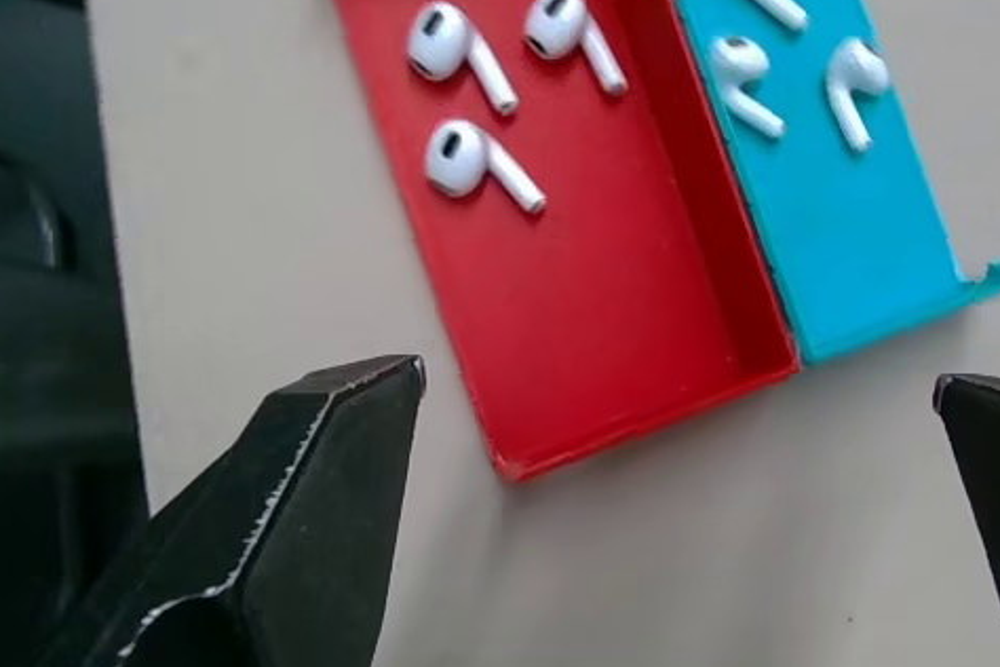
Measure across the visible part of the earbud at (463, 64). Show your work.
Real size: about 3.2 cm
Edges: (416, 17), (511, 112)
Apparent size = sqrt((511 - 416)^2 + (112 - 17)^2) = 134 px
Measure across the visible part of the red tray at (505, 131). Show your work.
Real size: about 7.9 cm
Edges: (394, 170), (695, 66)
Apparent size = sqrt((695 - 394)^2 + (170 - 66)^2) = 318 px
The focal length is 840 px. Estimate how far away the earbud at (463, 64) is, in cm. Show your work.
Distance from the camera = focal length * real size / apparent size = 840 * 3.2 / 134 = 20.1 cm
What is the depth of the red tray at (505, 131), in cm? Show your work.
Distance from the camera = focal length * real size / apparent size = 840 * 7.9 / 318 = 20.9 cm
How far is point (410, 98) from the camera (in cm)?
21.2
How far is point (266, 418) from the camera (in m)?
0.073
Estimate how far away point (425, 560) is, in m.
0.201
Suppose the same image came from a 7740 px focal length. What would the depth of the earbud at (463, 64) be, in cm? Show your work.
Distance from the camera = focal length * real size / apparent size = 7740 * 3.2 / 134 = 184.8 cm
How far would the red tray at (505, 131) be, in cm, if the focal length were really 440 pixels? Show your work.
Distance from the camera = focal length * real size / apparent size = 440 * 7.9 / 318 = 10.9 cm
